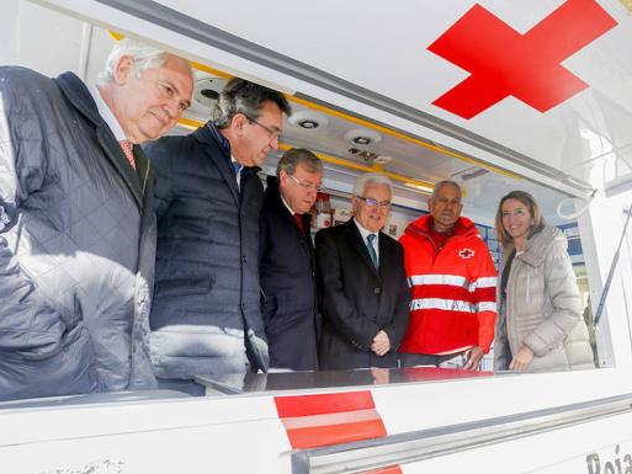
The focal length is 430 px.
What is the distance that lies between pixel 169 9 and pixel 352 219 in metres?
1.61

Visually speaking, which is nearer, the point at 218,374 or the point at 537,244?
the point at 218,374

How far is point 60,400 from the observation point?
769 millimetres

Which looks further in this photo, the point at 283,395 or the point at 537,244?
the point at 537,244

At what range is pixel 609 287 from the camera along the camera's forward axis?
1.86 m

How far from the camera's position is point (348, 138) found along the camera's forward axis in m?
2.43

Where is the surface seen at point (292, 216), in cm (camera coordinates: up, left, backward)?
(10, 11, -206)

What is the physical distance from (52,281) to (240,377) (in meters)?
0.53

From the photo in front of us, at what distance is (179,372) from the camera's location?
1.32 m

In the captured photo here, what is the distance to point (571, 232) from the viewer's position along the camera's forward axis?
344 cm

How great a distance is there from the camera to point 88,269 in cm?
102

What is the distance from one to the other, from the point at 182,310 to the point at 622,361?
1.81m

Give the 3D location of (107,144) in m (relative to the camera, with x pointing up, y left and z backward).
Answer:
(0.24, 0.54, -1.14)

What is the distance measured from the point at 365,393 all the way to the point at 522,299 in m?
1.50

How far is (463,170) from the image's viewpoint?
2.85 metres

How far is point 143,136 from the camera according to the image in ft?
4.35

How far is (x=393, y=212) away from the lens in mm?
2999

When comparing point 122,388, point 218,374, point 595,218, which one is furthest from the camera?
point 595,218

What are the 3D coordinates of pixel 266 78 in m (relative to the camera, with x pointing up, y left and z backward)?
(0.40, 0.12, -1.10)

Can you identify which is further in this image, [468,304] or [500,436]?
[468,304]

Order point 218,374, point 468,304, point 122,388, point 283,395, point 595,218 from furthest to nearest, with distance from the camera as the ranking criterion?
point 468,304
point 595,218
point 218,374
point 122,388
point 283,395

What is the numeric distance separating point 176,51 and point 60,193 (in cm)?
43

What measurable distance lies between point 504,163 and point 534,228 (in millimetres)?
823
